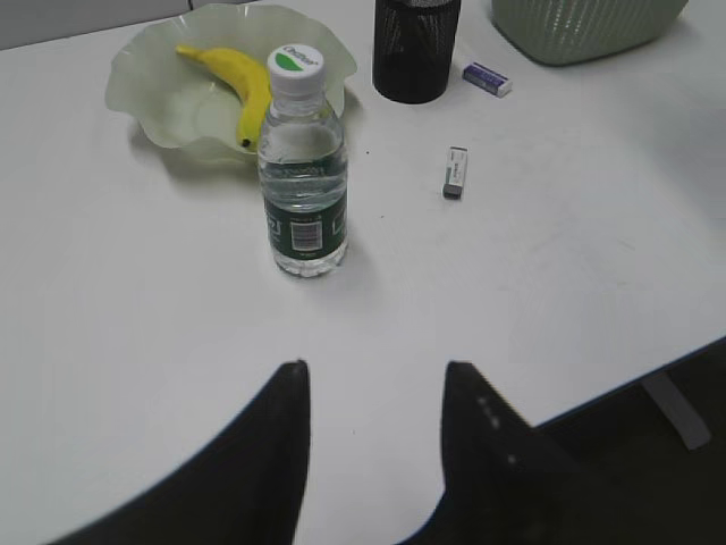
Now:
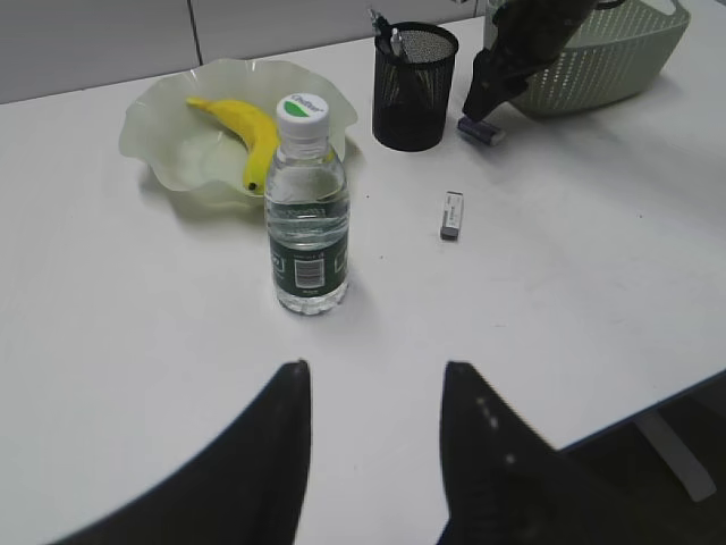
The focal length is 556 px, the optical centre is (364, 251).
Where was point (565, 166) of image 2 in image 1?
[575, 118]
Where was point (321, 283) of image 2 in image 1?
[319, 245]
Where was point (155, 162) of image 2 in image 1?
[144, 118]
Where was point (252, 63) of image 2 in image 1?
[244, 7]
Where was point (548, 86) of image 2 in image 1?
[559, 33]
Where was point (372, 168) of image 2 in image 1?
[373, 121]
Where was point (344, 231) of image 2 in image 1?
[343, 190]
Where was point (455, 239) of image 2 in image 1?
[458, 197]
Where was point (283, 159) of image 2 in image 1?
[276, 115]
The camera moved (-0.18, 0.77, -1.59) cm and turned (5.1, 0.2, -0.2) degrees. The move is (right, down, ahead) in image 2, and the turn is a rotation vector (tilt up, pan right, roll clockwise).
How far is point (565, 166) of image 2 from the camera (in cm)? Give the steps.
Match in image 1: (575, 118)
Lens distortion: small
Without the rotation = (575, 118) rotated by (-5.1, -0.2, 0.2) degrees = (570, 170)
Parallax in x = 570 - 565 = 5 px, too small to triangulate
Depth ≈ 57.1 cm
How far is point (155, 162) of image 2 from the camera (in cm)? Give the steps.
Match in image 1: (144, 118)
Lens distortion: small
Without the rotation = (144, 118) rotated by (-5.1, -0.2, 0.2) degrees = (146, 168)
Parallax in x = 146 - 155 = -9 px, too small to triangulate
Depth ≈ 50.4 cm
